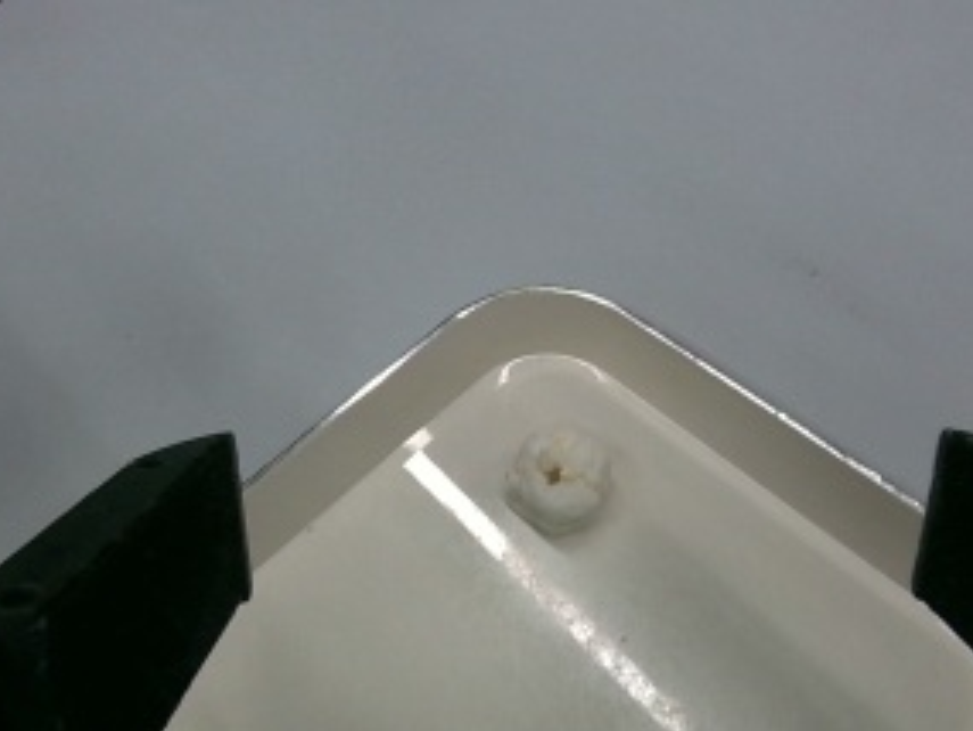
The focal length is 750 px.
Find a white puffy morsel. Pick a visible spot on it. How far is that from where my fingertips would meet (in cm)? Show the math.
Where the fingertips would meet: at (569, 452), depth ≈ 11.2 cm
White puffy morsel: at (558, 476), depth ≈ 15.9 cm
Ahead = object depth − fingertip depth = 15.9 − 11.2 = 4.7 cm
Right of the fingertips ≈ 0.1 cm
Down from the fingertips ≈ 0.8 cm
Distance = √(ahead² + right² + down²) = √(4.7² + 0.1² + 0.8²) = 4.8 cm
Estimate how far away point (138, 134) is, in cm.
27.4
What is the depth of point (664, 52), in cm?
25.4
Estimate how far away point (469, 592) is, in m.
0.158
